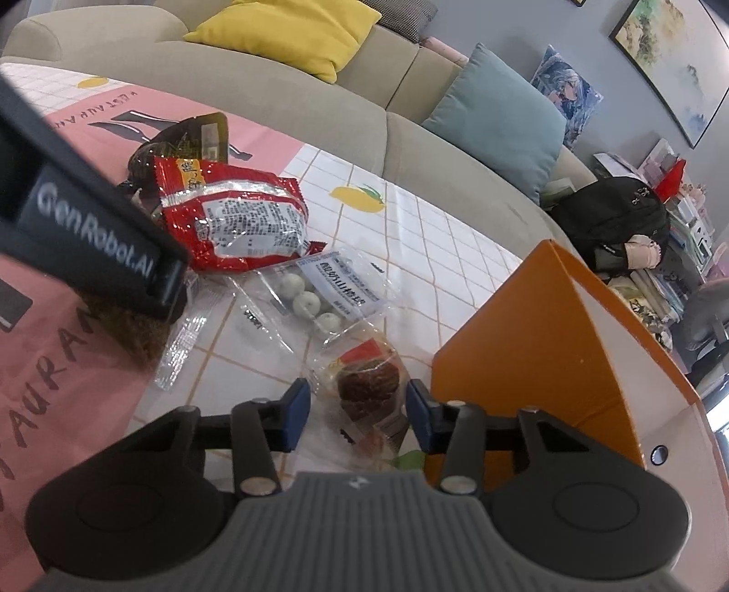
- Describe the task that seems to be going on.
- A gripper seems to be picking up small wrapped items from a table, perhaps to put them in the box beside them.
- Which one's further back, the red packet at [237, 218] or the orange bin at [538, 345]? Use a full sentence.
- Comparing the red packet at [237, 218] with the orange bin at [538, 345], the object at greater depth is the red packet.
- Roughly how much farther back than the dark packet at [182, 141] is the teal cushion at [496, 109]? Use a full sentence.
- In this image, the teal cushion at [496, 109] is behind the dark packet at [182, 141] by roughly 66.6 cm.
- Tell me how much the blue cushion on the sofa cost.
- I can't tell the blue cushion's price from the photo.
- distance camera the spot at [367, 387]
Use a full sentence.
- From where the picture was taken, the spot at [367, 387] is about 14.3 cm away.
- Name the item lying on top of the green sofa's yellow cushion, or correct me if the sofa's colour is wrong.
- The sofa is beige or grey rather than green, and nothing is plainly lying on its yellow cushion.
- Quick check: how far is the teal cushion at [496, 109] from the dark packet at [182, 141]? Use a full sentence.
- The vector from the teal cushion at [496, 109] to the dark packet at [182, 141] has a length of 99.9 cm.
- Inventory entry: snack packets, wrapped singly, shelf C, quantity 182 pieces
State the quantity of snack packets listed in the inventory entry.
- 182 pieces
